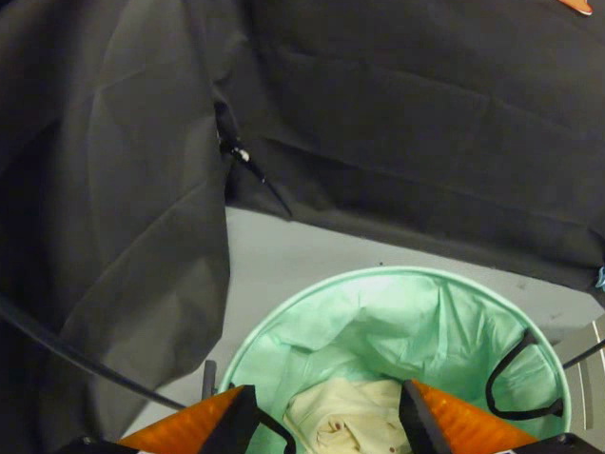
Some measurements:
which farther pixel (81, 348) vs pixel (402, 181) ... Pixel (402, 181)
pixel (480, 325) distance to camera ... 12.7 inches
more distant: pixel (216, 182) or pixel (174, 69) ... Pixel (216, 182)
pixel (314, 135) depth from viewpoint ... 32.6 inches
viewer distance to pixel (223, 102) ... 30.7 inches
